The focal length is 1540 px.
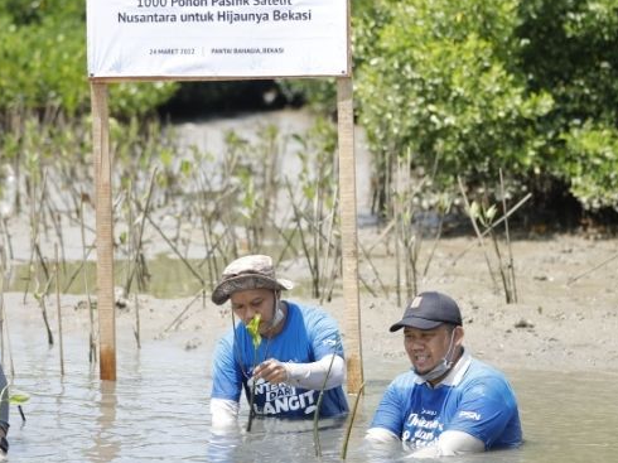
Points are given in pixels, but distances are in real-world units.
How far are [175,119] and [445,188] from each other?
38.0ft

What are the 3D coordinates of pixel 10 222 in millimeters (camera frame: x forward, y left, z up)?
(17279, 3378, 98)

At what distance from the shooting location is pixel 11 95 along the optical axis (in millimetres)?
22413

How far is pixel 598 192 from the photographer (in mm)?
14888

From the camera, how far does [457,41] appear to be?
1570 cm

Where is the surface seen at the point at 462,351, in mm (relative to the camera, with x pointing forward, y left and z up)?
(7655, -757, -592)

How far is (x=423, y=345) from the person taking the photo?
7.49 m

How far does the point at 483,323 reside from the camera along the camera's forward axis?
1184 cm

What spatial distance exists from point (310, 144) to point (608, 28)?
5.96m

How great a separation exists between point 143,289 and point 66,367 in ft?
9.38

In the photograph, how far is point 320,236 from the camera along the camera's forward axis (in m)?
12.1

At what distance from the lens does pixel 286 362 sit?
316 inches

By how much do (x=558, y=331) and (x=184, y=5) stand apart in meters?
4.18

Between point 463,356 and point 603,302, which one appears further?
point 603,302

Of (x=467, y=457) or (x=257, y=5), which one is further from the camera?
(x=257, y=5)

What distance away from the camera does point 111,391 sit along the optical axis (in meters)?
9.83

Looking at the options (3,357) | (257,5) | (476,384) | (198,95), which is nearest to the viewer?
(476,384)

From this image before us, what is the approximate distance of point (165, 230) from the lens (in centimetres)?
1714

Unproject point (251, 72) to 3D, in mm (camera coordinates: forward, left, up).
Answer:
(9098, 340, 944)

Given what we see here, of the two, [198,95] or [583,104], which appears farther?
[198,95]

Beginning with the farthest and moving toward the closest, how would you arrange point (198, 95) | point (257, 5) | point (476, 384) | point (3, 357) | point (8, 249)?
point (198, 95), point (8, 249), point (3, 357), point (257, 5), point (476, 384)

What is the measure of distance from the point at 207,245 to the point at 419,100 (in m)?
3.33

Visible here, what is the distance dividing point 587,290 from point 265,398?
5.43m
